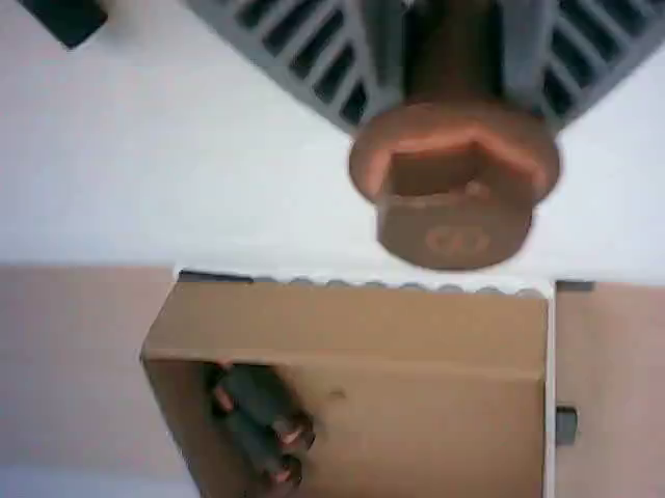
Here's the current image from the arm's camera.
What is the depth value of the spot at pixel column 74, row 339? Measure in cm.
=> About 29.7 cm
